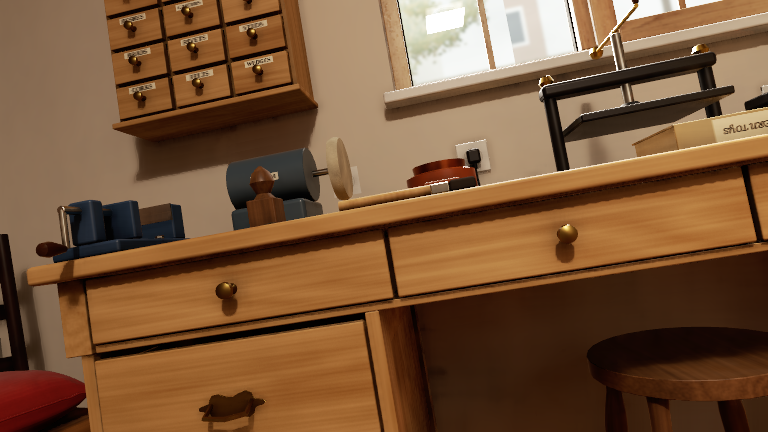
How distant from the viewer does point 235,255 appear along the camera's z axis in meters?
0.641

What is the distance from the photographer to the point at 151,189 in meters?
1.369

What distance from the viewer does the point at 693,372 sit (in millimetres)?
686

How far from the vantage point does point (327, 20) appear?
4.332 feet

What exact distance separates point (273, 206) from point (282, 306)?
211 mm

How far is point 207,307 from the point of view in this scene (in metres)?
0.643

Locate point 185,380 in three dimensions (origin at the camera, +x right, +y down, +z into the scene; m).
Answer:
(-0.281, 0.233, 0.647)

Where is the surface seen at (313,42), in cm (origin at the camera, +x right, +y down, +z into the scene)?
(-20.4, -50.2, 132.3)

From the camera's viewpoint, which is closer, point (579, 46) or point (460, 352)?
point (460, 352)

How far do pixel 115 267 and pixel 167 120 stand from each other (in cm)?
67.8

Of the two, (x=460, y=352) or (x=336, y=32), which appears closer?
(x=460, y=352)

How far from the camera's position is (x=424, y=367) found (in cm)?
115.6

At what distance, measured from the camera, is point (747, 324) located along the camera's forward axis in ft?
3.763

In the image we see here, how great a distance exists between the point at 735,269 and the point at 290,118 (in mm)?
1244

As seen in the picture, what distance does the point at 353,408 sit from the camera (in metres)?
0.615

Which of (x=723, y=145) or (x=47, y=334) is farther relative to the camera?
(x=47, y=334)

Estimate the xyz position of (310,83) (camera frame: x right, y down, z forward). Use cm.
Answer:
(-21.0, -37.9, 130.8)

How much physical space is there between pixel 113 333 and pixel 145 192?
81.9 centimetres

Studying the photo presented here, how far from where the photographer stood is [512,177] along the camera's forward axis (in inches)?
48.64

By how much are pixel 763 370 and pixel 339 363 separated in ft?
1.972

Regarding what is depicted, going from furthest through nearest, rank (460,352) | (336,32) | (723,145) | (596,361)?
(336,32), (460,352), (596,361), (723,145)

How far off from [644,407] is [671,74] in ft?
2.684

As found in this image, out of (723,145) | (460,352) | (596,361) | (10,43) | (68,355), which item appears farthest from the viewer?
(10,43)
